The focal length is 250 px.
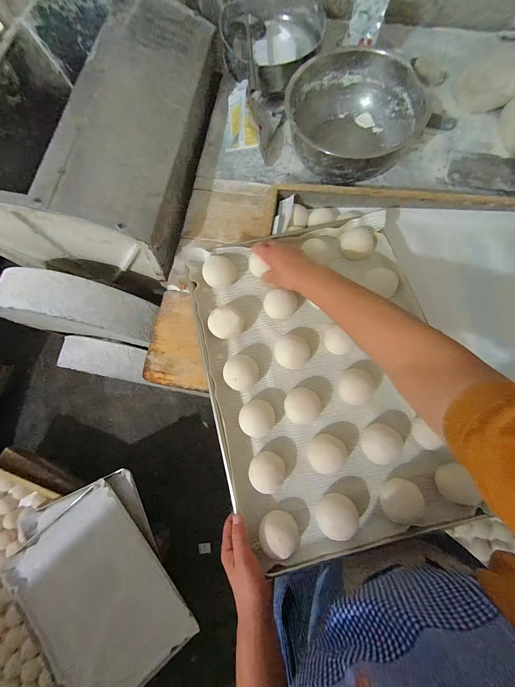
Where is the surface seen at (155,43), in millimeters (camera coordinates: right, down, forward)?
(-236, -692, 579)

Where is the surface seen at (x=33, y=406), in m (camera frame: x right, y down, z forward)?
(-1.164, 0.326, 1.302)

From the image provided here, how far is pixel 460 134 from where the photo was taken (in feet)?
2.18

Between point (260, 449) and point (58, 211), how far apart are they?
57.5 cm

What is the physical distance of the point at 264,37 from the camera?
2.241 feet

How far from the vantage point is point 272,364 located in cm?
47.8

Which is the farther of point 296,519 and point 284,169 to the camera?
point 284,169

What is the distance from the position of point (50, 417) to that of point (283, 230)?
1.49m

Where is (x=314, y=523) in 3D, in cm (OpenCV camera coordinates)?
(9.3, 29.2, 40.8)

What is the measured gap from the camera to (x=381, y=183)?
2.143 ft

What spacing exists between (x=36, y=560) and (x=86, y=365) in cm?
69.9

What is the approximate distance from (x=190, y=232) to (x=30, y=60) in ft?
2.41

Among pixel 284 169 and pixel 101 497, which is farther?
pixel 101 497

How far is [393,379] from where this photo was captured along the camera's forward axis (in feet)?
1.11

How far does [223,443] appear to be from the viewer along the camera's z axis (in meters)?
0.42

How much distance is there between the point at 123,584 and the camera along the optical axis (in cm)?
86.2

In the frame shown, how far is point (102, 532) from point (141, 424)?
18.49 inches

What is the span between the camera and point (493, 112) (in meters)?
0.66

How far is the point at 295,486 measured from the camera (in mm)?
427

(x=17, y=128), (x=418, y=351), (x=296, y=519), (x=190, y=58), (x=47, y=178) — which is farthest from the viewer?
(x=17, y=128)

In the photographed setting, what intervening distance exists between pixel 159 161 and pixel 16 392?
4.638 ft

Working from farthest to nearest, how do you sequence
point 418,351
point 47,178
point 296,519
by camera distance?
point 47,178 > point 296,519 > point 418,351

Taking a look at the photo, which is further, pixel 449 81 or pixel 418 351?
pixel 449 81
